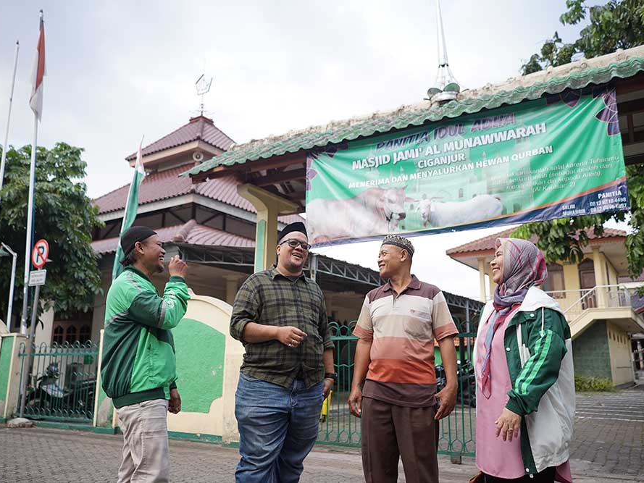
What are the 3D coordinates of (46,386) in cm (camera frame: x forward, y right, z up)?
(963, -489, -257)

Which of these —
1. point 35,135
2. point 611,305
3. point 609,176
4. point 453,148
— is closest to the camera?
point 609,176

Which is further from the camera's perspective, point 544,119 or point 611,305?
point 611,305

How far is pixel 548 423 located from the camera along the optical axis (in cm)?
250

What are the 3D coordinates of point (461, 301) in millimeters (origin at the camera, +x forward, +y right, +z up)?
(21009, 5381, -2315)

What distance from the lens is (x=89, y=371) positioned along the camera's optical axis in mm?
8925

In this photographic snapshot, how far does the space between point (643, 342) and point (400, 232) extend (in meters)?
48.8

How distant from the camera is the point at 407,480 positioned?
3.18 meters

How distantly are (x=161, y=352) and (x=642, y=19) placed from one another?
38.5 ft

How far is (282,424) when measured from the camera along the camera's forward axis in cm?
296

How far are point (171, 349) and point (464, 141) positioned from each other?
12.8 feet

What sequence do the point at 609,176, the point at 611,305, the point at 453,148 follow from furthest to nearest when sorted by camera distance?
1. the point at 611,305
2. the point at 453,148
3. the point at 609,176

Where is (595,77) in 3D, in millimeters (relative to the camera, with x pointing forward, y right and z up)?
(4936, 2466, 1485)

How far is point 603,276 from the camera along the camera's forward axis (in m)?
20.7

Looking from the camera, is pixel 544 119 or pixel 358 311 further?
pixel 358 311

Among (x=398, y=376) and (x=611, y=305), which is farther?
(x=611, y=305)

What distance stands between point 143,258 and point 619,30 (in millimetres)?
12140

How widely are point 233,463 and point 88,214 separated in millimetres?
9908

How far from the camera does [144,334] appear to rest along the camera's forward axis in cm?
288

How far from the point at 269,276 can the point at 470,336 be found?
333cm

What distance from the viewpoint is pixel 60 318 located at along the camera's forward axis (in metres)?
16.1

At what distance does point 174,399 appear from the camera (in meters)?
3.09

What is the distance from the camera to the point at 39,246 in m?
9.37
